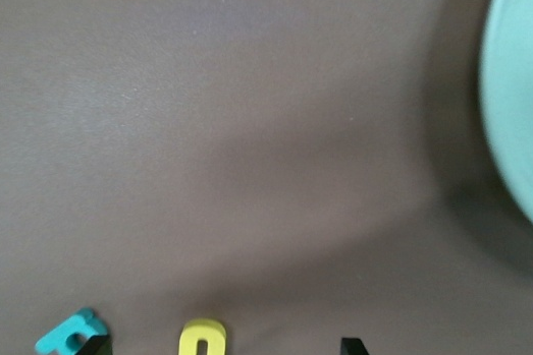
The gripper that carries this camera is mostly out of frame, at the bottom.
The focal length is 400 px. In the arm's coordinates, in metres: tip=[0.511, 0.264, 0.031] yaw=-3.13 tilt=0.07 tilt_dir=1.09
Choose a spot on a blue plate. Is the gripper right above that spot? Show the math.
Blue plate: at (531, 42)
Where the gripper would land: (236, 306)
Offset right in the picture: about 0.132 m
Offset up in the picture: about 0.124 m
Picture right, in the arm's axes = (cos(yaw), sin(yaw)) = (cos(-3.13), sin(-3.13)) = (-1.000, -0.012)
Picture up, in the arm's axes = (-sin(yaw), cos(yaw)) = (0.012, -1.000)
Move = offset right * picture right + offset up * picture up = 0.132 * (-1.000, -0.012) + 0.124 * (0.012, -1.000) = (-0.131, -0.126) m
Target = tip + move = (0.511, 0.264) + (-0.131, -0.126) = (0.380, 0.138) m
Distance to move = sqrt((-0.131)^2 + (-0.126)^2) = 0.182 m
Lined up (within 0.02 m)? 0.182 >= 0.02, so no
